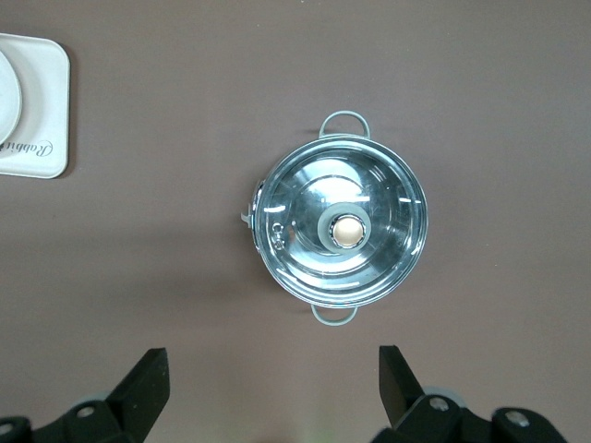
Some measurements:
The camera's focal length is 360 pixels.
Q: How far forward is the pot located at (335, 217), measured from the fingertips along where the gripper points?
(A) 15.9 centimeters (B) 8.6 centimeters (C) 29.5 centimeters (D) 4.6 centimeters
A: C
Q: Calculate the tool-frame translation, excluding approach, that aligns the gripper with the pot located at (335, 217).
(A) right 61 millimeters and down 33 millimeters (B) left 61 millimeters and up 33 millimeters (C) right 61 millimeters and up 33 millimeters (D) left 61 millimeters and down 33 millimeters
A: C
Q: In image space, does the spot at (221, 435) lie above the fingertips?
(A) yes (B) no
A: B
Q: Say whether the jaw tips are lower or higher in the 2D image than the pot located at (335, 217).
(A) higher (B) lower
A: B
